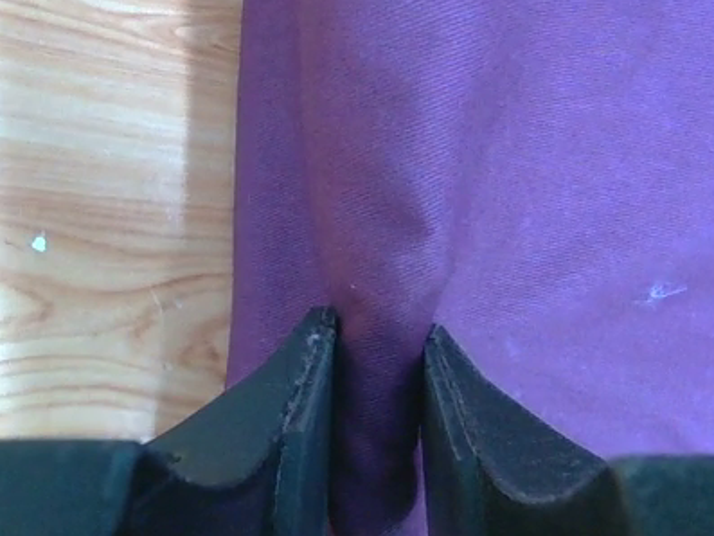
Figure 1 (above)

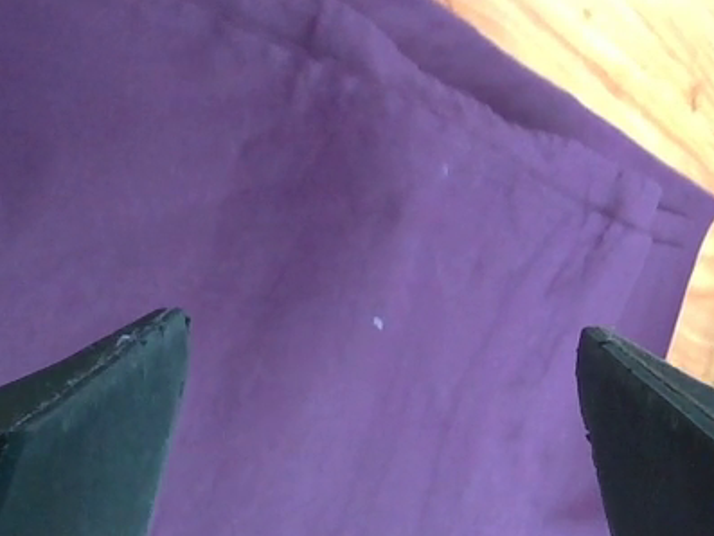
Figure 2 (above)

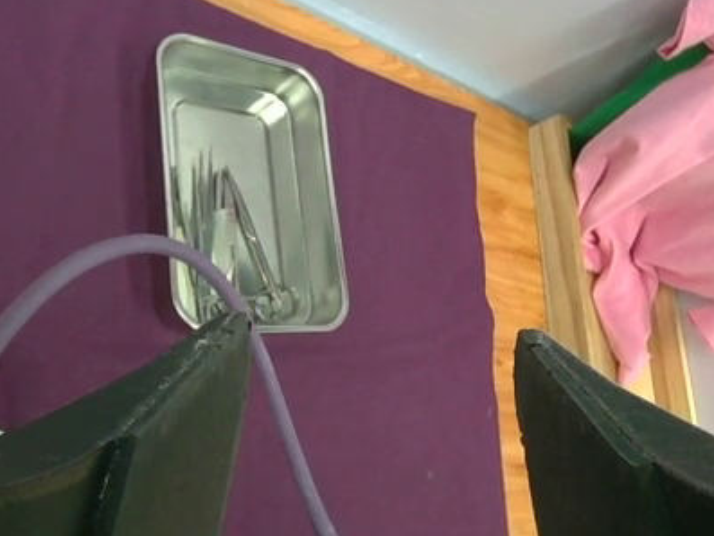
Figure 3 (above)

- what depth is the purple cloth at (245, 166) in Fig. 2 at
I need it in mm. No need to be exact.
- 203 millimetres
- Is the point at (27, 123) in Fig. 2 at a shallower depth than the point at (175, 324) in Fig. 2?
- no
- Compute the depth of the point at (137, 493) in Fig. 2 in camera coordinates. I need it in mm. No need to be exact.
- 125 millimetres
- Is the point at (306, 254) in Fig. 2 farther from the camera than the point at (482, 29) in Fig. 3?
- no
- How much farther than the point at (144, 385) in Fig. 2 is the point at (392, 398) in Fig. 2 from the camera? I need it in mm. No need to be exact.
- 112 millimetres
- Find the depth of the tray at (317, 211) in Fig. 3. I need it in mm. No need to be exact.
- 620 millimetres
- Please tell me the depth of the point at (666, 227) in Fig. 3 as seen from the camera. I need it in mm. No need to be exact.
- 905 millimetres
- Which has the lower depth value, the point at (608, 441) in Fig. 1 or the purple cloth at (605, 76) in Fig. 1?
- the purple cloth at (605, 76) in Fig. 1
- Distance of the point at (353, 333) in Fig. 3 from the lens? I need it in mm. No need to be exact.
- 647 millimetres
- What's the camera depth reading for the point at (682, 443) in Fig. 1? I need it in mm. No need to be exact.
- 173 millimetres
